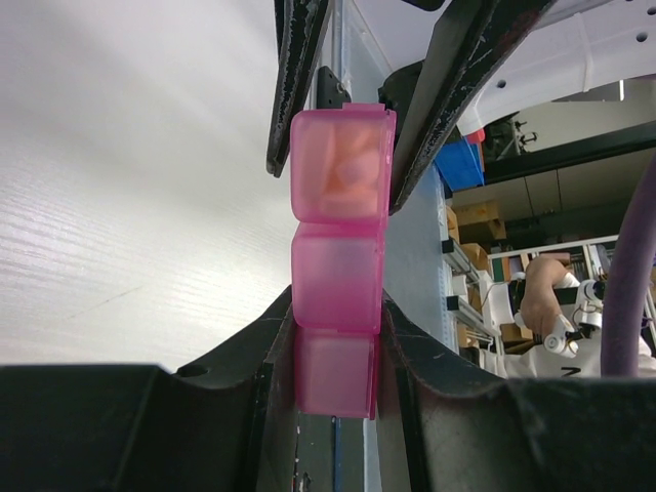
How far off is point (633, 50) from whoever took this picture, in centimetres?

~31.4 cm

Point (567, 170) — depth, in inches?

~152.6 in

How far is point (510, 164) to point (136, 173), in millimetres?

~4264 mm

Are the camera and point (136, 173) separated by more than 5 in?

yes

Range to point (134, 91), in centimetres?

~24.9 cm

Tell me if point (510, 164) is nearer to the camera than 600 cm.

yes

